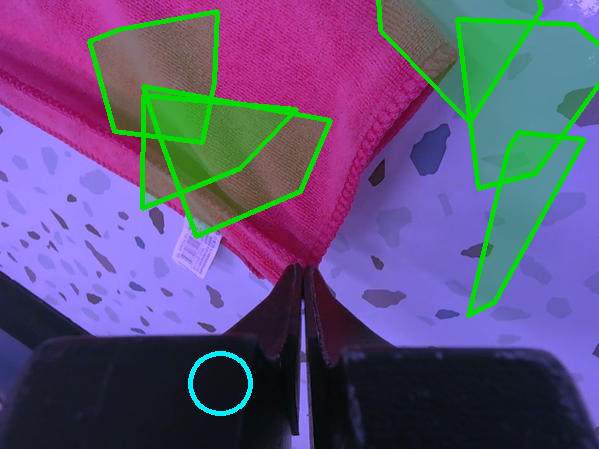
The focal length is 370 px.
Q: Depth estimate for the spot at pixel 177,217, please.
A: 21.9 cm.
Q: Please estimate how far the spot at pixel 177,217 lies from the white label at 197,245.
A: 2.2 cm.
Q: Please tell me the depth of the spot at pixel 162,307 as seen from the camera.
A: 27.9 cm.
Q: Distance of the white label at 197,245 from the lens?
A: 21.3 cm.
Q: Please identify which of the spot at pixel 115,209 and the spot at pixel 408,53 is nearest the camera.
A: The spot at pixel 408,53.
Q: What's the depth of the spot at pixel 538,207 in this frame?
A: 13.8 cm.
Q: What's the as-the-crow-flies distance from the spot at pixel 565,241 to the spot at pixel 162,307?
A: 25.5 cm.
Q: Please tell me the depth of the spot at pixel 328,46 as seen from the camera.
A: 13.3 cm.
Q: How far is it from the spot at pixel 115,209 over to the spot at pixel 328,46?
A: 17.5 cm.
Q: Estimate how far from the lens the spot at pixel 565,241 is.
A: 14.1 cm.
